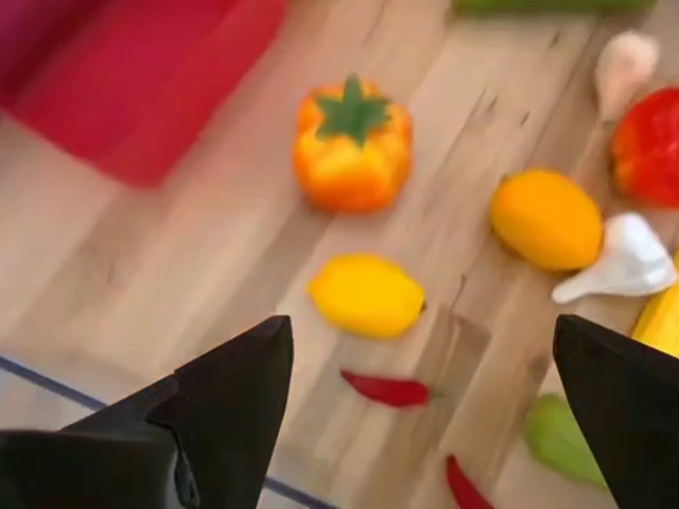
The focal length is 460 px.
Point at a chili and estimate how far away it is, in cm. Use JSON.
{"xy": [385, 389], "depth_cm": 28.3}
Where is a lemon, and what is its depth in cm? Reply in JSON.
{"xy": [367, 296], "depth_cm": 26.0}
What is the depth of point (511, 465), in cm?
28.9
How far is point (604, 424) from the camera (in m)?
0.086
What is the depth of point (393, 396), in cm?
28.2
